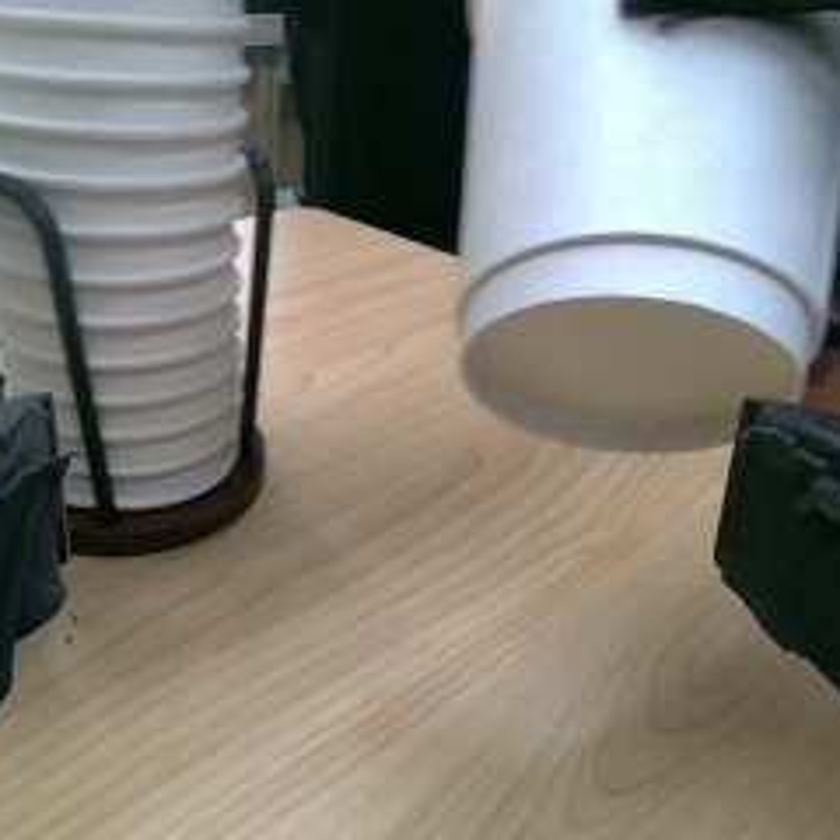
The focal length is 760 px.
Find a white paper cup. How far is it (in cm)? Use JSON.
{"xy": [656, 152], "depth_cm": 12.1}
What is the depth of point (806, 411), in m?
0.09
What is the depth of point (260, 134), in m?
1.95
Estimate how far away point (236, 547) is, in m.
0.28
